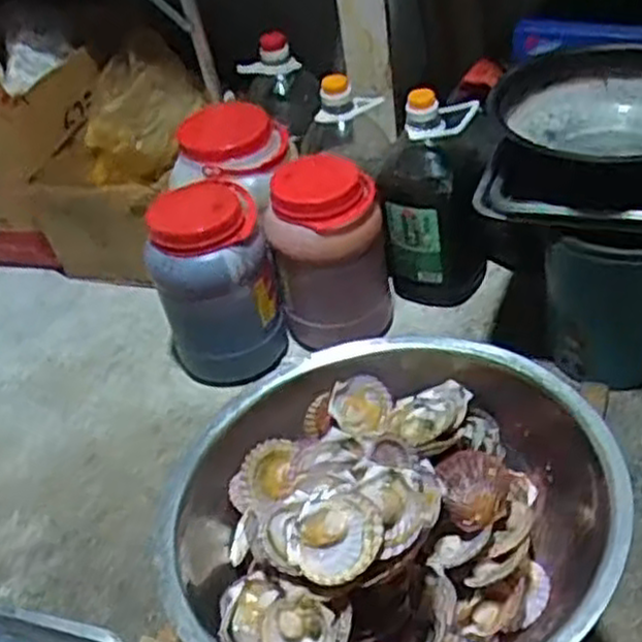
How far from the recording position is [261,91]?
4.804ft

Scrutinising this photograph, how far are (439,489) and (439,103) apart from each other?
2.484ft

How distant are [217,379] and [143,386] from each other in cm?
16.1

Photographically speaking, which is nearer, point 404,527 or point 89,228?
point 404,527

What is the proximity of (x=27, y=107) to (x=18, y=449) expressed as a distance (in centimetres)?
63.1

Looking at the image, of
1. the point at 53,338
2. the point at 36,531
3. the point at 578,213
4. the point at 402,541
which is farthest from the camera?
the point at 53,338

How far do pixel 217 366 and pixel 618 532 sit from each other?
0.83 m

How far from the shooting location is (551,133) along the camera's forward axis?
116.0cm

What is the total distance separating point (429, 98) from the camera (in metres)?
1.22

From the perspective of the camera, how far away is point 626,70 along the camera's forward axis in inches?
44.99

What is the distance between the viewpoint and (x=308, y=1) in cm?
144.1

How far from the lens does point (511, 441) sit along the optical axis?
723 mm

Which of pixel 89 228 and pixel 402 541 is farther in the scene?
pixel 89 228

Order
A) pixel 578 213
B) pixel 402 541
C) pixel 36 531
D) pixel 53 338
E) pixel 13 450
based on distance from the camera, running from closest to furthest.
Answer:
pixel 402 541, pixel 578 213, pixel 36 531, pixel 13 450, pixel 53 338

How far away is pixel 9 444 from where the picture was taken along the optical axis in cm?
131.0

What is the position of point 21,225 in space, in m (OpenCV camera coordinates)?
(-0.547, -0.168, 1.579)

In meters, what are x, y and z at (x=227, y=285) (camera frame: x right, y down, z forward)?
(-0.132, -0.048, 1.194)

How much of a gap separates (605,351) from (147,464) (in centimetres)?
71.0

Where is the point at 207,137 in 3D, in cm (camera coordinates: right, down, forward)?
(-16.9, -27.5, 130.1)

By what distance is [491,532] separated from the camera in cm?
64.7

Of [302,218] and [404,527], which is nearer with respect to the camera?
[404,527]

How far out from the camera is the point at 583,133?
3.832 ft

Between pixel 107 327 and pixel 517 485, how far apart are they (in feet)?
3.20
